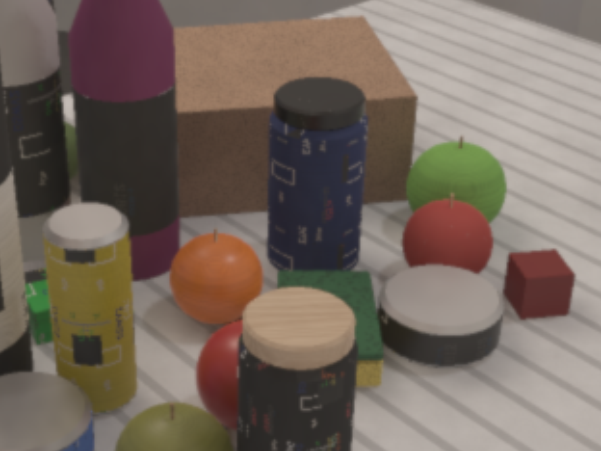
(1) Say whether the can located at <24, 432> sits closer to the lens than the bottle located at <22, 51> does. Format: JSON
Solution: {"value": true}
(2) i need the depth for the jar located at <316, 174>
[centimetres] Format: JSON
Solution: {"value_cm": 87.5}
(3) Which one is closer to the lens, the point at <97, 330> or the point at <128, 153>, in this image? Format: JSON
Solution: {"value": "point at <97, 330>"}
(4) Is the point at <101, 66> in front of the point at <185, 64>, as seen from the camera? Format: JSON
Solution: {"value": true}
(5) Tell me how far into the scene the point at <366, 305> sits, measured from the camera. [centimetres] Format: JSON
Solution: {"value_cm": 85.1}
